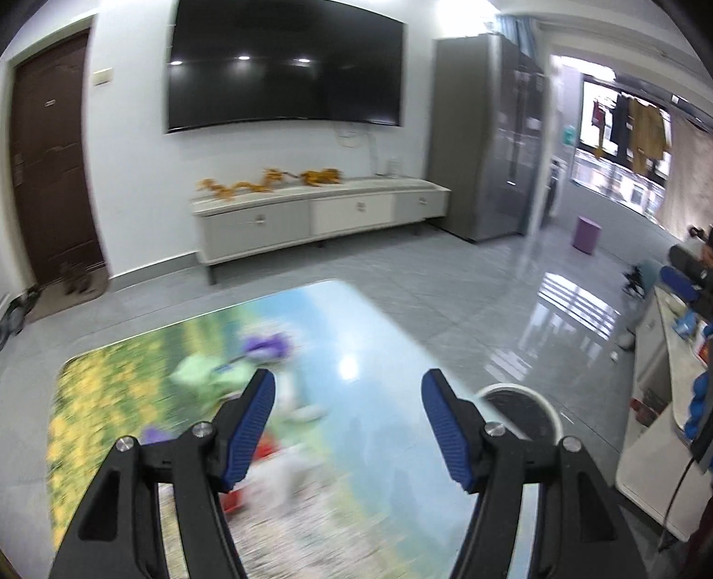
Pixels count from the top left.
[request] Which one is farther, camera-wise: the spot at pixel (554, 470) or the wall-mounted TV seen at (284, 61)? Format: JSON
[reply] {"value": "wall-mounted TV seen at (284, 61)"}
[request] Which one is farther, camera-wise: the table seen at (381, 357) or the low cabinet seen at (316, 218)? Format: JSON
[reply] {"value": "low cabinet"}
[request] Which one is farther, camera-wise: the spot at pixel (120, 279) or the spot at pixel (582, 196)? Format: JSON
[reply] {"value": "spot at pixel (582, 196)"}
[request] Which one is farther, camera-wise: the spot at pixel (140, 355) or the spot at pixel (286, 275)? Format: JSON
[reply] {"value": "spot at pixel (286, 275)"}
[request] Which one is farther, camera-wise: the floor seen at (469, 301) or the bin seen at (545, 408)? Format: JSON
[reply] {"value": "floor"}
